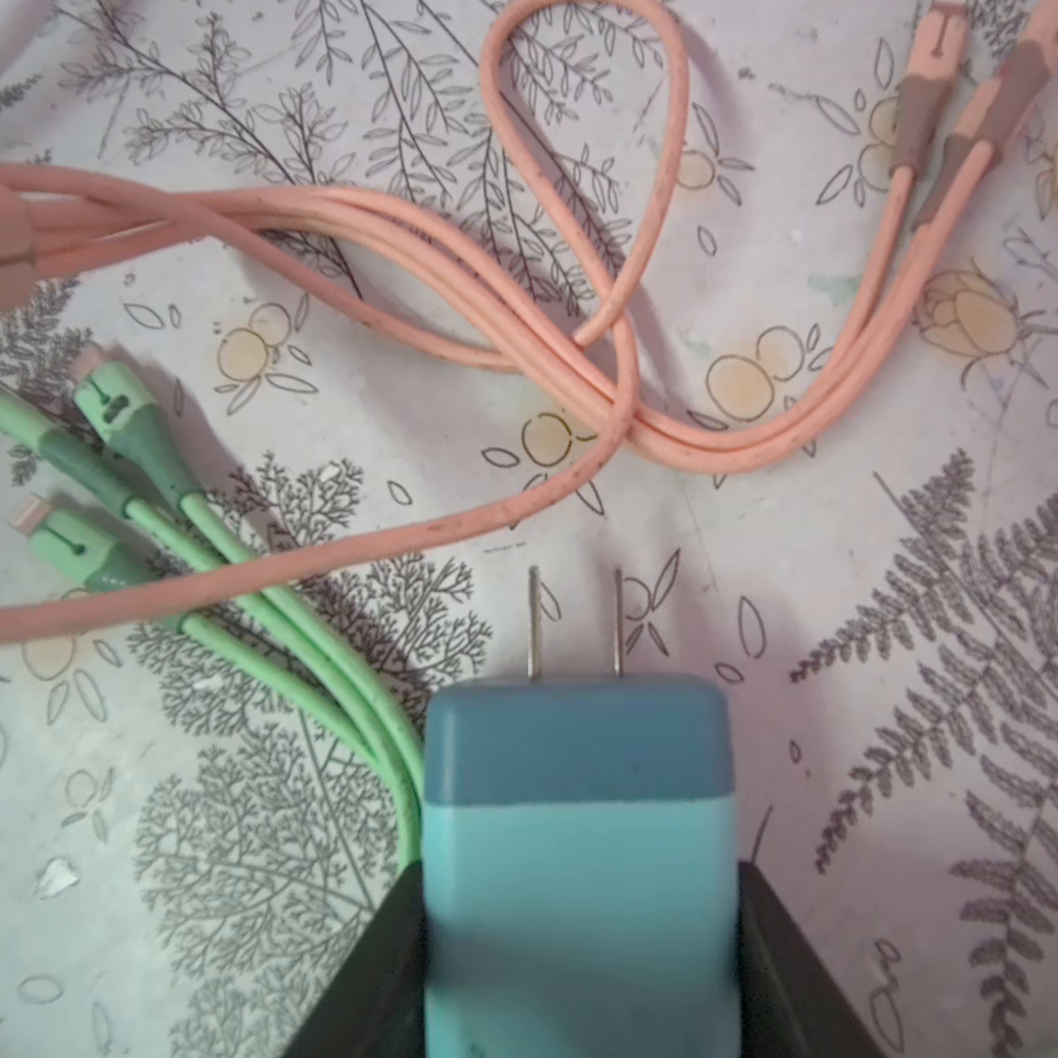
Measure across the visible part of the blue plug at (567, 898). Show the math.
Actual size ≈ 3.9 cm
Opposite edges: (424, 899), (738, 897)
Size in pixels = sqrt((738 - 424)^2 + (899 - 897)^2) = 314 px
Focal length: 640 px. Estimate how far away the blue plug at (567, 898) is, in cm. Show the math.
Depth = focal length * actual size / size in pixels = 640 * 3.9 / 314 = 7.9 cm
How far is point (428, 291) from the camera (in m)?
0.125
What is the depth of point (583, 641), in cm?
11.2
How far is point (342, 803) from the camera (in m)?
0.109
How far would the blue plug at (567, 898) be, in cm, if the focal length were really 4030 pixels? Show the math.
Depth = focal length * actual size / size in pixels = 4030 * 3.9 / 314 = 50.1 cm
